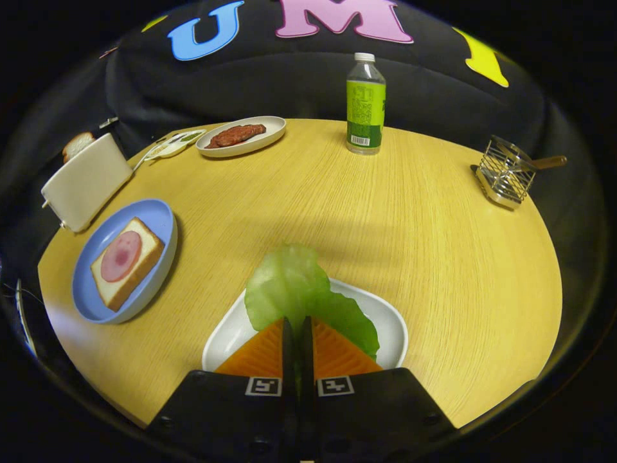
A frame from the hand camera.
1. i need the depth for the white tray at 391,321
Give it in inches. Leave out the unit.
6.1
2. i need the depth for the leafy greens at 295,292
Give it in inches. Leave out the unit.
6.0
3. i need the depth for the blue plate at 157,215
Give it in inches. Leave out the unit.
9.7
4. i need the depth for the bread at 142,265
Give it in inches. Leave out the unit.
7.1
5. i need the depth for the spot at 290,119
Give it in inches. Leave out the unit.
19.8
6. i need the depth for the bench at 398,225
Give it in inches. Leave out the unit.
9.1
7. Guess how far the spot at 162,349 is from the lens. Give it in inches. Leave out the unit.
5.6
